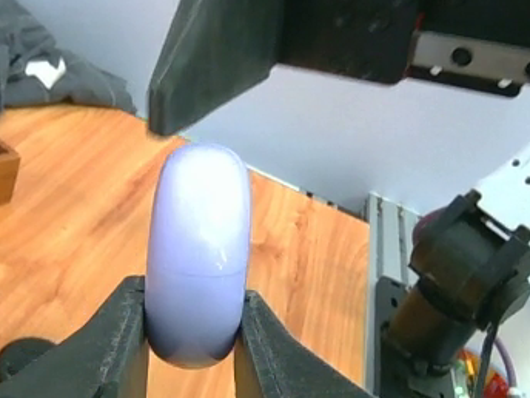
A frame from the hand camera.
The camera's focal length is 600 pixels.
the lilac earbud how wide
Answer in cm. -> Just about 1.9 centimetres.
How long is the lilac earbud physically, in cm? -> around 4.5 centimetres
